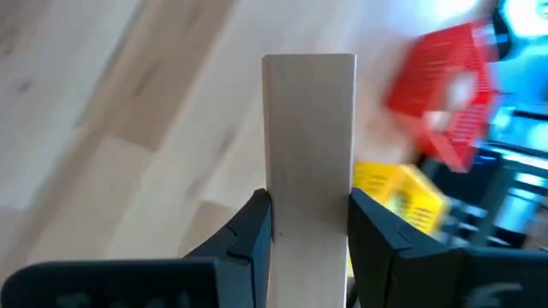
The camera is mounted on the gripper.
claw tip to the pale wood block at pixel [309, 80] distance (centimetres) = 4.8
